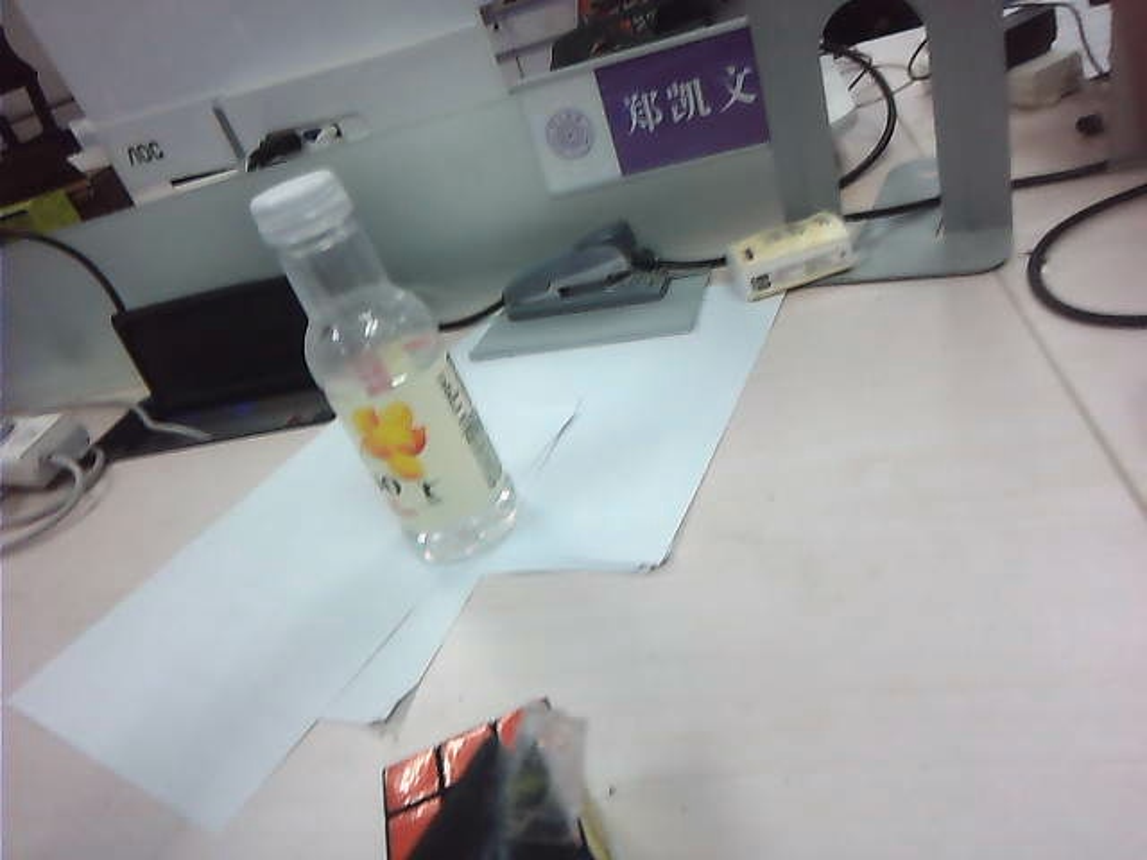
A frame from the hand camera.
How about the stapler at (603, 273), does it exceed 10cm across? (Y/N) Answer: N.
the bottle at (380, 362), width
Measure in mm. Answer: Approx. 58mm.
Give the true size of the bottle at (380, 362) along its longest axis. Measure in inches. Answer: Approx. 7.8in.
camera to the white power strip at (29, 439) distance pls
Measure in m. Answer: Approx. 0.655m.
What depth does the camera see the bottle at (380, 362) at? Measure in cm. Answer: Approx. 37.2cm.
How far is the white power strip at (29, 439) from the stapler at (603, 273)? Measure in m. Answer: Approx. 0.477m.
